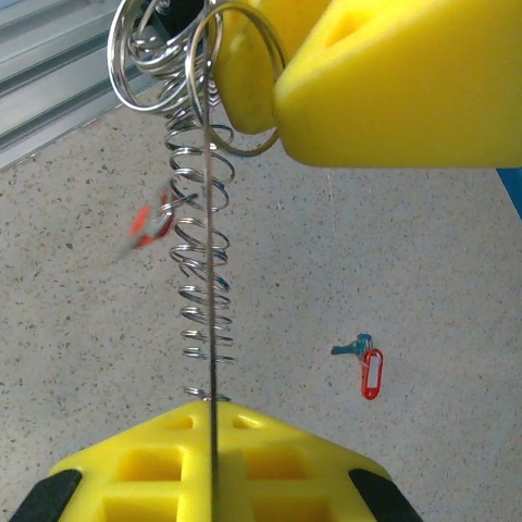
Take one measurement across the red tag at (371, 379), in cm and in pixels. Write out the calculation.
Real size ~ 4.8 cm
Edge pixels: (371, 399), (373, 348)
Size in pixels = sqrt((373 - 371)**2 + (399 - 348)**2) = 51 px
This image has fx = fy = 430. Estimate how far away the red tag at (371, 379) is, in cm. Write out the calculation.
Depth = focal length * real size / size in pixels = 430 * 4.8 / 51 = 40.5 cm
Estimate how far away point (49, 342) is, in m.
0.277
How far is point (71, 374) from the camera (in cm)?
28.1
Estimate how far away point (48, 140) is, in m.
0.289
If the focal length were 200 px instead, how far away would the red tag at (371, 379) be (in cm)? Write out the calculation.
Depth = focal length * real size / size in pixels = 200 * 4.8 / 51 = 18.8 cm
